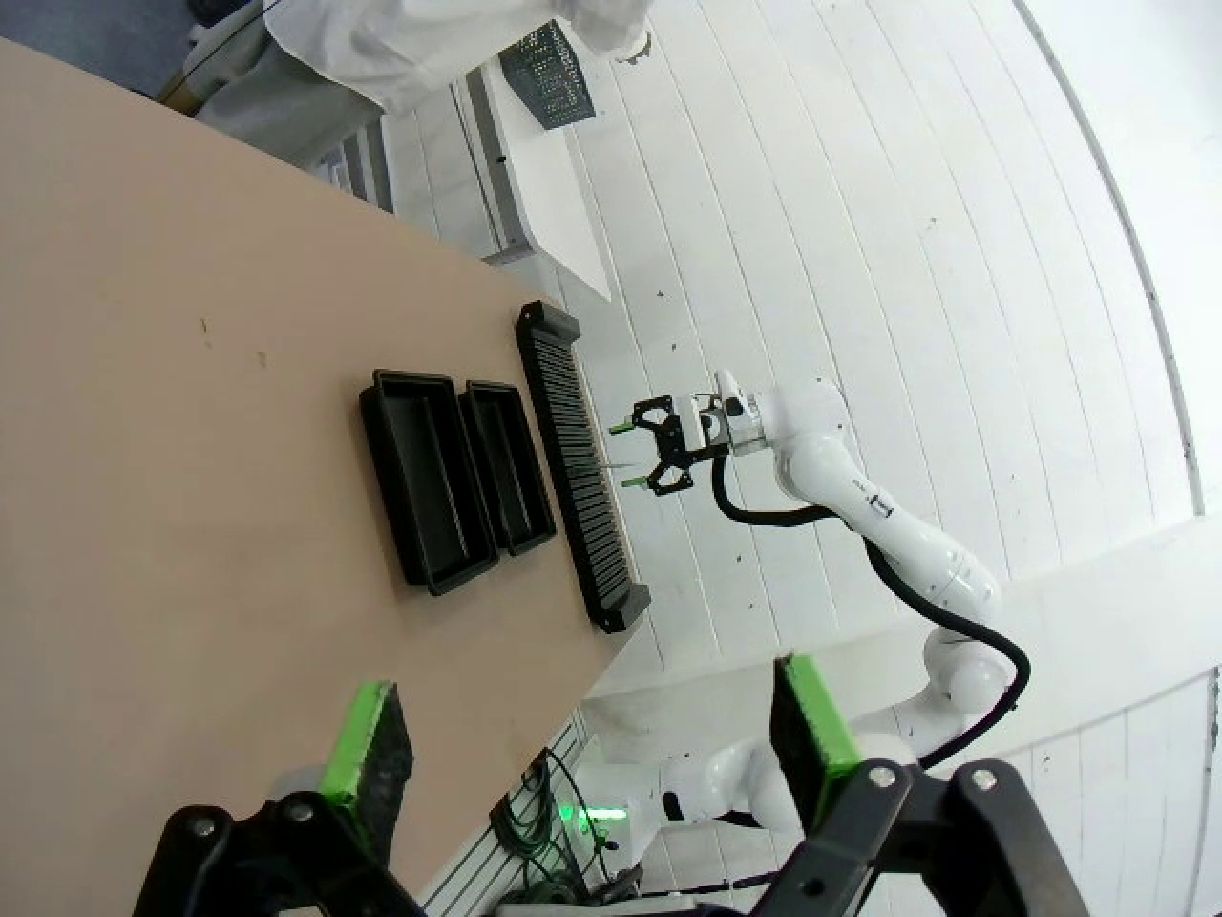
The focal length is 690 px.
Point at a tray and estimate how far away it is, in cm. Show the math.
Position in the image: (434, 497)
Edge pixels: (400, 372), (456, 587)
Size in the image = √((456 - 400)² + (587 - 372)²) = 222 px
Actual size ≈ 19.1 cm
Distance from the camera = focal length · actual size / size in the image = 690 · 19.1 / 222 = 59.4 cm
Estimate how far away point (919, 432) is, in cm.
194.9
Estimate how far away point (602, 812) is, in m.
0.989
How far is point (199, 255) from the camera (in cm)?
39.4
